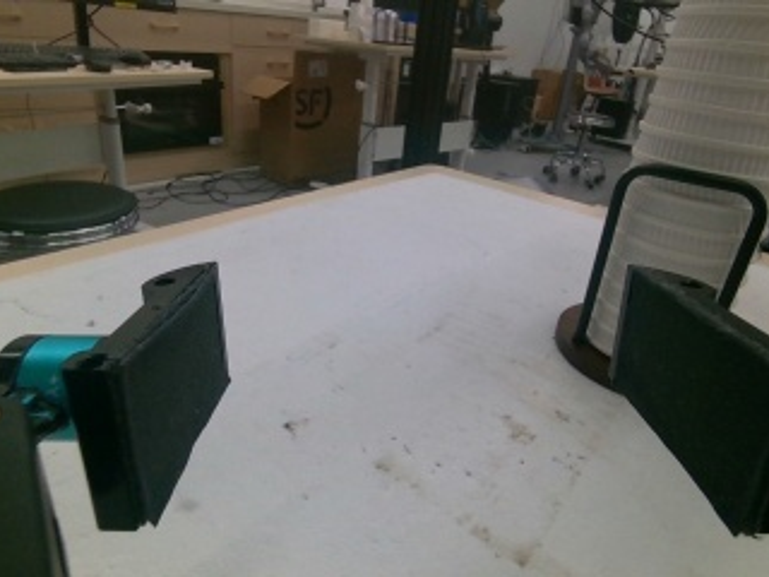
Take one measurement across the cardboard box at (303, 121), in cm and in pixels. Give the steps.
Real span ≈ 60.1 cm
Endpoints: (303, 54), (303, 181)
Span in pixels = 181 − 54 = 127 px
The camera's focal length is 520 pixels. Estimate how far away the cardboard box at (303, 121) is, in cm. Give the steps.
Distance from the camera = focal length × real span ÷ span in pixels = 520 × 60.1 ÷ 127 = 246.1 cm
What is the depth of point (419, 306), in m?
0.377
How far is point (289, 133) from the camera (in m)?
2.549
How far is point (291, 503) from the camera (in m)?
0.217
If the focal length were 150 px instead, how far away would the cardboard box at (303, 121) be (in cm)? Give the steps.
Distance from the camera = focal length × real span ÷ span in pixels = 150 × 60.1 ÷ 127 = 71.0 cm
